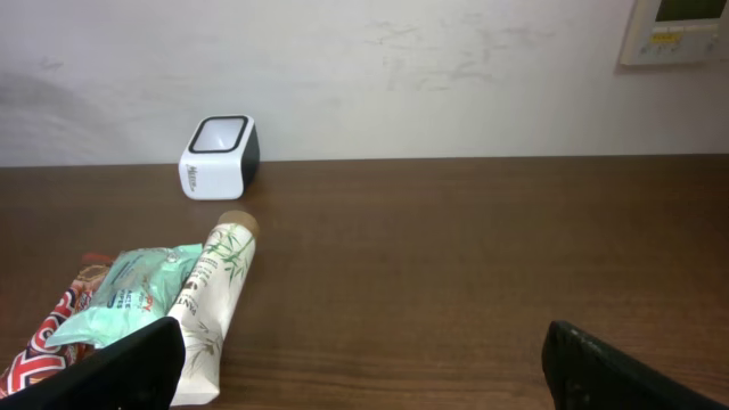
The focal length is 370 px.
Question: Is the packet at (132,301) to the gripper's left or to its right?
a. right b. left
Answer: b

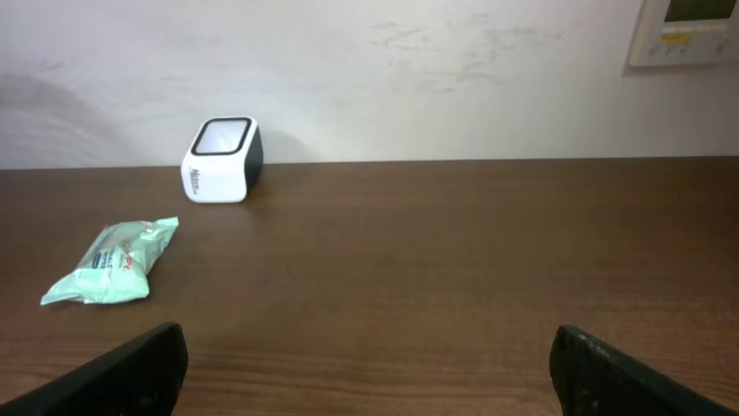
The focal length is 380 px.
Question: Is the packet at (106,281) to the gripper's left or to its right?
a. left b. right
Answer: a

